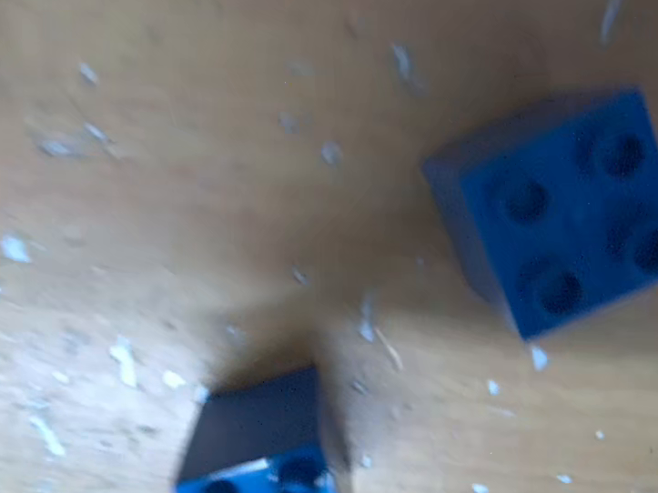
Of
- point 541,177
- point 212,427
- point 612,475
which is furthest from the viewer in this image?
point 612,475

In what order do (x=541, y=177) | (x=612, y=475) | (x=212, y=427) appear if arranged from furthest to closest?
(x=612, y=475) → (x=212, y=427) → (x=541, y=177)

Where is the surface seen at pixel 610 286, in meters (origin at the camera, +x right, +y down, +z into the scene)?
(0.048, 0.007, 0.113)

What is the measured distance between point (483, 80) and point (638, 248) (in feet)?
0.166

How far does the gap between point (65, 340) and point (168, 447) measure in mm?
37

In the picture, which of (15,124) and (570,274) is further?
(15,124)

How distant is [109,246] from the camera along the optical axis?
14.5cm

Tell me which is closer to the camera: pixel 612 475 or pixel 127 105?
pixel 127 105

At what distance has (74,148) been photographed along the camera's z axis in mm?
140

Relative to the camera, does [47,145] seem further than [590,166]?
Yes

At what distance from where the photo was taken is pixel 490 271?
0.115 m

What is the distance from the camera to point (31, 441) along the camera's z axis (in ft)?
0.501

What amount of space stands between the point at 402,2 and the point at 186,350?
3.57 inches

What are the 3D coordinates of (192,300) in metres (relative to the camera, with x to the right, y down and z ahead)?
(-0.034, 0.013, 0.148)

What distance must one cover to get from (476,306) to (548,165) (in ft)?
0.167

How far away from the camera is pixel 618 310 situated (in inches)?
6.10

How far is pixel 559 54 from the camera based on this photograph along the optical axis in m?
0.143

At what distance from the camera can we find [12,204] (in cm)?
14.1

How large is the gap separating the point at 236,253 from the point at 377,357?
43 millimetres

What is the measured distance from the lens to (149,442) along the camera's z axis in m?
0.154

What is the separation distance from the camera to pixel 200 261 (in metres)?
0.147

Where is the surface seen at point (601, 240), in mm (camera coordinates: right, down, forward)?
(46, 0, 111)
